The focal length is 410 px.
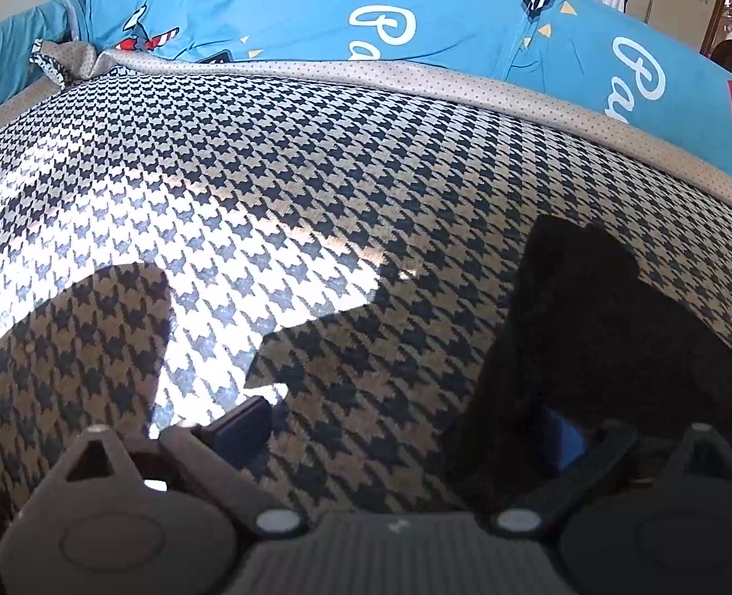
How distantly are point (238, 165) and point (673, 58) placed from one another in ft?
1.712

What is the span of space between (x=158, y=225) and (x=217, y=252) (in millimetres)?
58

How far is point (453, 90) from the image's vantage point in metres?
0.417

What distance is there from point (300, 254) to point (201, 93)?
0.308 meters

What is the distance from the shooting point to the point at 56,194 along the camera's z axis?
0.916 feet

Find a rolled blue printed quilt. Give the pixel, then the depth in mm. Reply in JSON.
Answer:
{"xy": [444, 21], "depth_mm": 395}

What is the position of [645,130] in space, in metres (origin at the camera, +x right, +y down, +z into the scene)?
(0.342, -0.212, 0.389)

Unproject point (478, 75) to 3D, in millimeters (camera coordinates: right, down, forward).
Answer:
(127, -261, 416)

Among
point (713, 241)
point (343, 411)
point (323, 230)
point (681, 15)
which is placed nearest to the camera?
point (343, 411)

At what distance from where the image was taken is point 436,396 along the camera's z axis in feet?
0.614

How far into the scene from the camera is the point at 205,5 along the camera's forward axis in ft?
1.424

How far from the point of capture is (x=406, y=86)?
16.89 inches

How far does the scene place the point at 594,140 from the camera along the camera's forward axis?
1.300ft

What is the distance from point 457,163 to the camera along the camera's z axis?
1.074ft

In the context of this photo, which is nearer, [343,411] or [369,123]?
[343,411]

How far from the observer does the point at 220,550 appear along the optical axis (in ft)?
0.167

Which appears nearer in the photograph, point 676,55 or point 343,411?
point 343,411

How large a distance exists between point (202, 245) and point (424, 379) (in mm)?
161
